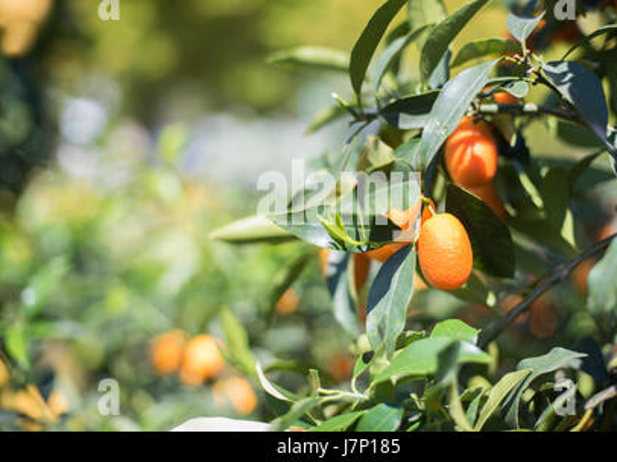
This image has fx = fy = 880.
straight-line distance the cluster of kumquat at 201,368 to the point at 616,257 (cm) = 44.1
measured depth of the ripe orange fruit at 444,253 (cm) = 40.2
camera depth of the green leaf at 452,108 (cm) = 40.4
